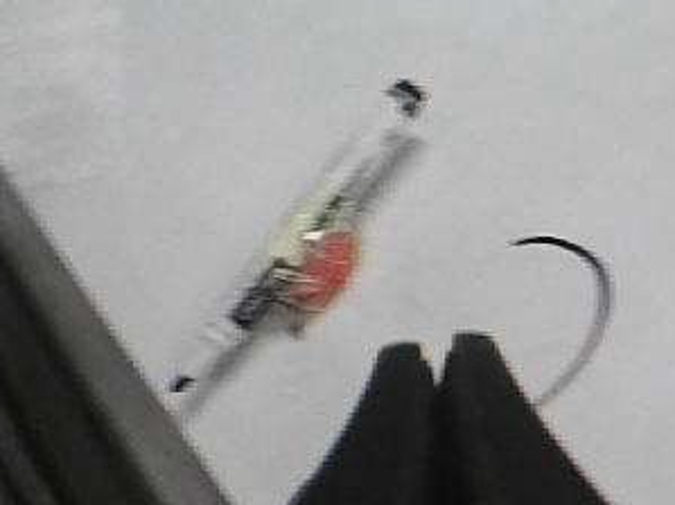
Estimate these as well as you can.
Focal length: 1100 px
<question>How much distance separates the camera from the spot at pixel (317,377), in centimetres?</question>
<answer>Its depth is about 40.0 centimetres.</answer>
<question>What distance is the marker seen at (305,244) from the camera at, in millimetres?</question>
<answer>Roughly 404 millimetres from the viewpoint.</answer>
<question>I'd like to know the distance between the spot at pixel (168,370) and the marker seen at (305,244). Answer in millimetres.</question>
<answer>It comes to 83 millimetres.</answer>
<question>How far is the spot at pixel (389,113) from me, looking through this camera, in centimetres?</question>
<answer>That's 40.5 centimetres.</answer>
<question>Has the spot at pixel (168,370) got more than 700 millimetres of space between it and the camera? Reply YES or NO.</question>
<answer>NO</answer>
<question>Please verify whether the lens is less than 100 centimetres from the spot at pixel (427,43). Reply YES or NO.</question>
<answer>YES</answer>
